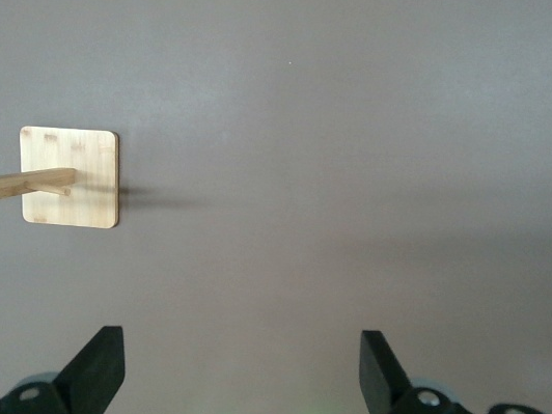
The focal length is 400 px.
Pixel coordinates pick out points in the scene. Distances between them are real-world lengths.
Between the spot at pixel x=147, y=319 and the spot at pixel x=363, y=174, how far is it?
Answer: 43.9 cm
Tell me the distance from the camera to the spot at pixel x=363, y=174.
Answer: 64.0 cm
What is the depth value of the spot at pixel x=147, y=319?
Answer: 69.3 cm
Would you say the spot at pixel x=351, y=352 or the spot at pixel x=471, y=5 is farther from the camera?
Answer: the spot at pixel x=351, y=352
